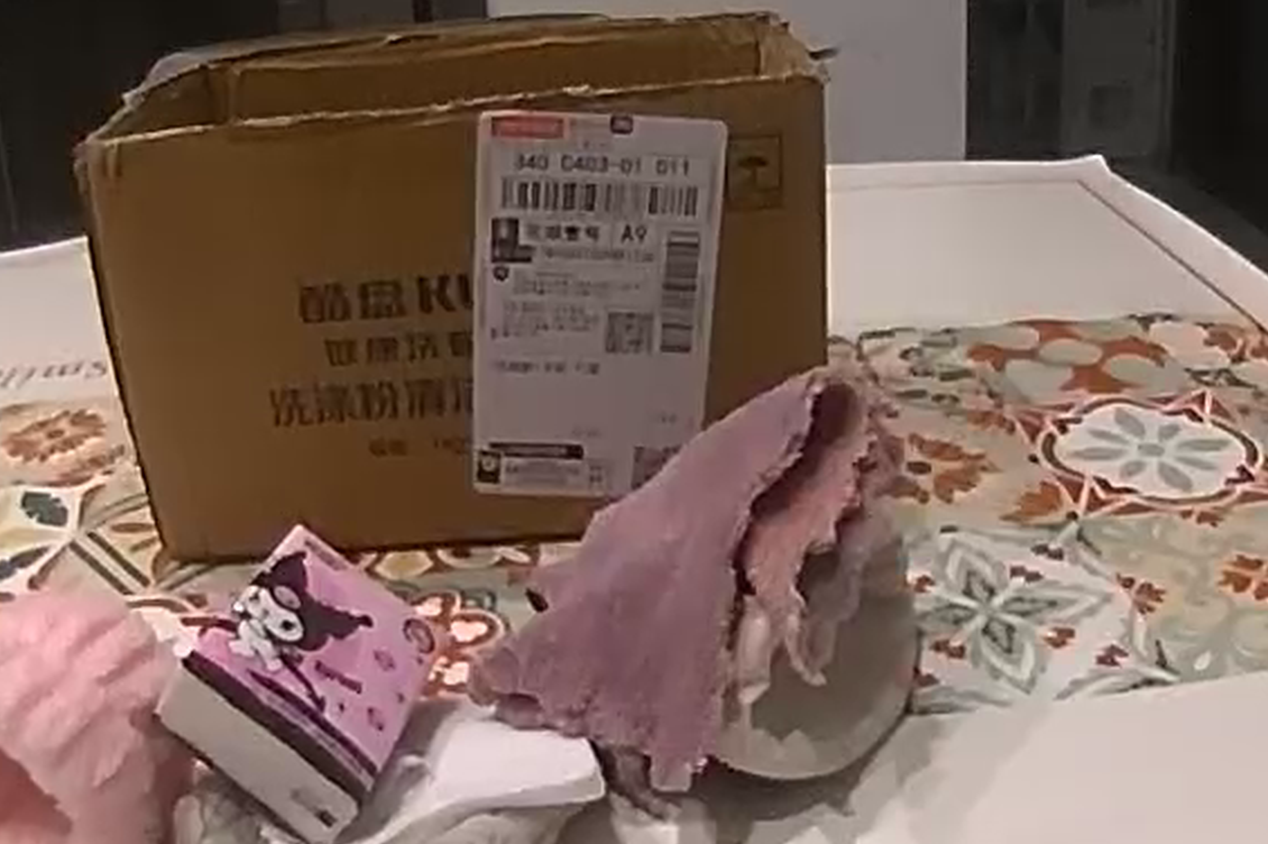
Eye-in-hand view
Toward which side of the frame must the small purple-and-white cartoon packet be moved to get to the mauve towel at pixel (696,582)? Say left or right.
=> right
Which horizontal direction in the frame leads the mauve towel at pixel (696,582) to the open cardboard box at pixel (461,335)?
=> left
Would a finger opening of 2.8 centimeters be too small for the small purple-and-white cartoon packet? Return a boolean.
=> true
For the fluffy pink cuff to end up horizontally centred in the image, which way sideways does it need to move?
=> right
